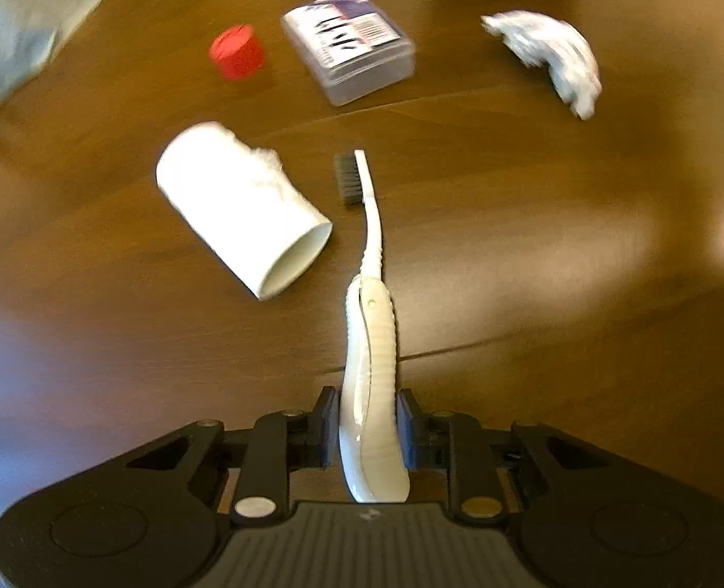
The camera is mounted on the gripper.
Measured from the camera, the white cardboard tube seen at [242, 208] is 0.165 m away.
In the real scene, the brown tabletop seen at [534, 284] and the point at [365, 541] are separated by 0.135 m, point to point.
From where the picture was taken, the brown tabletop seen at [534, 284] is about 0.156 m away.
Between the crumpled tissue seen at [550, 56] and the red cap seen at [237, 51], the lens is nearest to the crumpled tissue.
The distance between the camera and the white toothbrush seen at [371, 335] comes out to 0.142 m.
